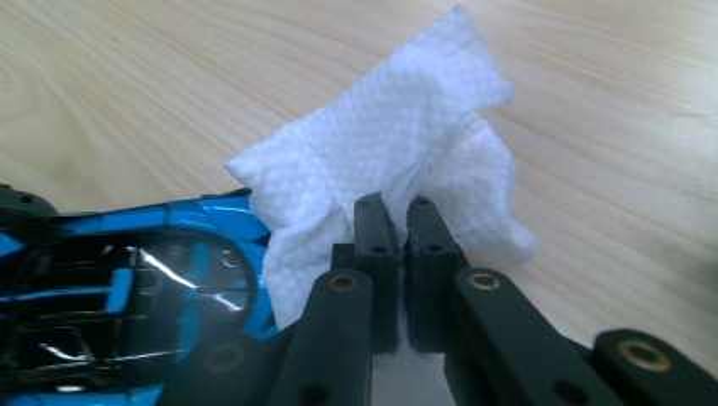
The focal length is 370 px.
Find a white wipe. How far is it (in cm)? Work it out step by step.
Pixel: (400, 141)
Edge pixels: (254, 211), (494, 133)
Size in the image = √((494 − 254)² + (211 − 133)²) = 252 px
Actual size ≈ 6.8 cm
Distance from the camera = focal length × actual size / size in the image = 370 × 6.8 / 252 = 10.0 cm
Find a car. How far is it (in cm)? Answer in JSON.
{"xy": [127, 281], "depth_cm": 9.4}
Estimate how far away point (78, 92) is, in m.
0.187
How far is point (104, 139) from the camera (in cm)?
16.9
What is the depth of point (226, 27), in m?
0.197
